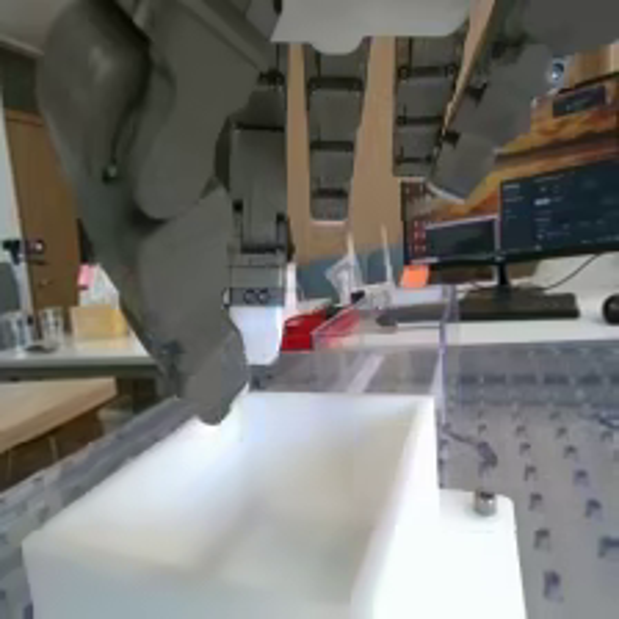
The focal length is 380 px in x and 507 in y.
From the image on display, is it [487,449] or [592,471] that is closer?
[592,471]

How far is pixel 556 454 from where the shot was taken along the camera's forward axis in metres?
0.230

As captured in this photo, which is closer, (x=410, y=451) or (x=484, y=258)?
(x=410, y=451)

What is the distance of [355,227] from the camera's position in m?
2.850

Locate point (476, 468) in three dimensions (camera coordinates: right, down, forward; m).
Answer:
(0.100, 0.074, 0.230)

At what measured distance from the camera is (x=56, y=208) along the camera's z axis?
3504 millimetres

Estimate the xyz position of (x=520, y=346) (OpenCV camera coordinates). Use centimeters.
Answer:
(23.7, 3.3, 43.0)

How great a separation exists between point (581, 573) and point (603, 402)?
0.174 metres

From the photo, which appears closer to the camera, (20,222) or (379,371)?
(379,371)

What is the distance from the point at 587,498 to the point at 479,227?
0.940 m

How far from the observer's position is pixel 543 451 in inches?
9.25

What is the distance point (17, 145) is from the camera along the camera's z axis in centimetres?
326.6

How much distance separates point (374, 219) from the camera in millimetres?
2781

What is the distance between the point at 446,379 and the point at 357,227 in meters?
2.603

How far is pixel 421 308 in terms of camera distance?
44.5 centimetres

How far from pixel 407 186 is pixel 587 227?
46.7 centimetres

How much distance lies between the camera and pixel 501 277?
1.098 metres

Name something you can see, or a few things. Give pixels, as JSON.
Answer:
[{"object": "white container", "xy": [222, 567]}]
